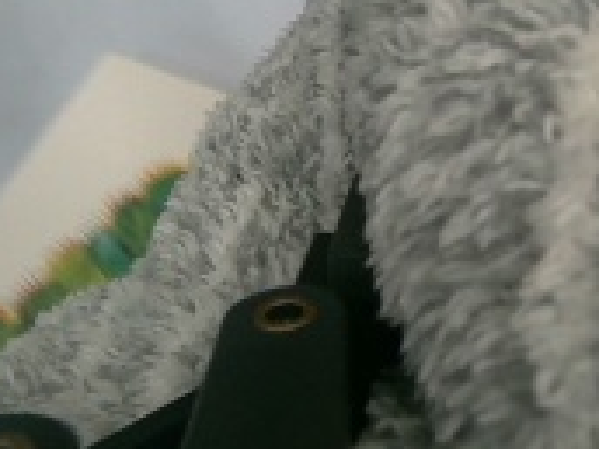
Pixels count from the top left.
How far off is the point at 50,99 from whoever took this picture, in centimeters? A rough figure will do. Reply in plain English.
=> Depth: 27 centimetres.
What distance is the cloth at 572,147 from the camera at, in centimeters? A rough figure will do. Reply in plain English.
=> The depth is 7 centimetres.
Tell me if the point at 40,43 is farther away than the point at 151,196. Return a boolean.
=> true
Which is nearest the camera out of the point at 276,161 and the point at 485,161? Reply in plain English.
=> Closer: the point at 485,161
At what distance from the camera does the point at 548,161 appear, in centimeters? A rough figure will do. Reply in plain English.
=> The camera is 7 centimetres from the point at 548,161.
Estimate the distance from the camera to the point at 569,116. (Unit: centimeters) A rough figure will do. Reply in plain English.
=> Roughly 7 centimetres.
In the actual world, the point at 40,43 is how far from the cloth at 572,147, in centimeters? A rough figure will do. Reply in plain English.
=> Just about 24 centimetres.
